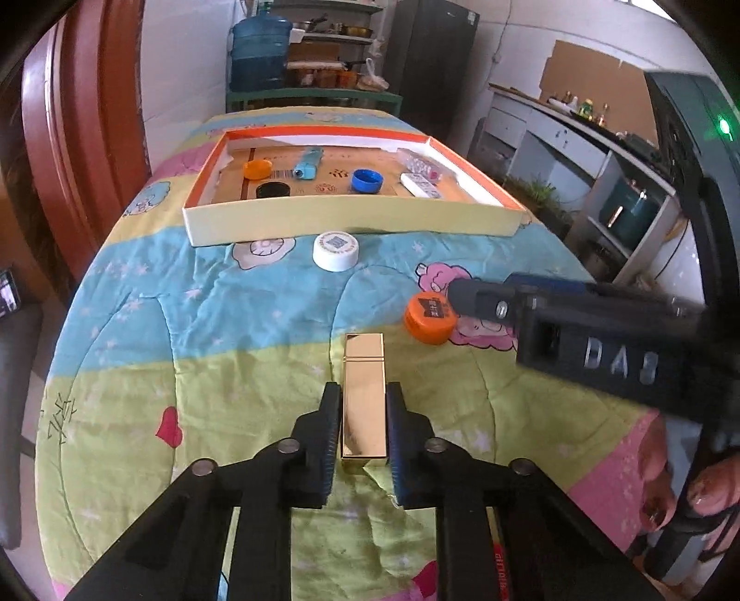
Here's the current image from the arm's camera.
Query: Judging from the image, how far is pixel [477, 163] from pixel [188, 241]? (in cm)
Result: 186.8 cm
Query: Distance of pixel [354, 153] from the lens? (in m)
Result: 0.340 m
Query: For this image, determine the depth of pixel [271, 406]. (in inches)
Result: 4.7 in
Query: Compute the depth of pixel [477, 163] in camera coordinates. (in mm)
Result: 1551 mm
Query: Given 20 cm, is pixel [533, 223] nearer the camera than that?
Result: no
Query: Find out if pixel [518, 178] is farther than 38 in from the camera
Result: yes
